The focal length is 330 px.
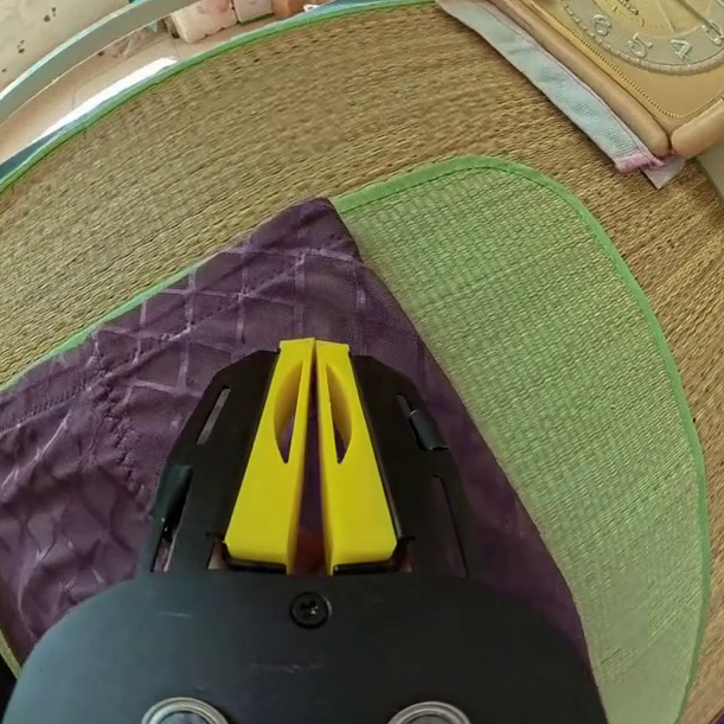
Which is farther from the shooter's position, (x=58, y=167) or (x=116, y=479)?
(x=58, y=167)

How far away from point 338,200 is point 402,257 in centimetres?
5.2

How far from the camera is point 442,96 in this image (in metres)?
0.21

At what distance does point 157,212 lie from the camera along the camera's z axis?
0.18 m

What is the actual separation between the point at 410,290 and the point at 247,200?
114 millimetres

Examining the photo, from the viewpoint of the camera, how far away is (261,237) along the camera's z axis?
165mm

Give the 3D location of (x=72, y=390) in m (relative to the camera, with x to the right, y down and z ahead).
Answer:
(-0.164, 0.017, 0.143)

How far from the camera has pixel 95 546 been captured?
12.7 centimetres

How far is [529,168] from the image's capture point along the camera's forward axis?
0.639 ft

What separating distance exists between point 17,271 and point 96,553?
0.738 ft

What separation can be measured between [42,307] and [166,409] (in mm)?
141

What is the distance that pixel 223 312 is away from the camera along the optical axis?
15.8 centimetres

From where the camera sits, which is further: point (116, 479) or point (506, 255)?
point (506, 255)

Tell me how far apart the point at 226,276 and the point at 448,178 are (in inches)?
5.84

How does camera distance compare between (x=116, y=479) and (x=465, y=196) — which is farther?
(x=465, y=196)

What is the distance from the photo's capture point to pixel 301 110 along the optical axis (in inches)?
7.83

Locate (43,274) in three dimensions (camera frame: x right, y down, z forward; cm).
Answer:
(-23.1, -6.5, 16.6)

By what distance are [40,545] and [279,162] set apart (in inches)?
11.39

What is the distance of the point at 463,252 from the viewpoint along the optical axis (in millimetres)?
181

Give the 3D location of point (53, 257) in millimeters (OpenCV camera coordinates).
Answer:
(-224, -78, 169)

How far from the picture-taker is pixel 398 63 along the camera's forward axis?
0.21m
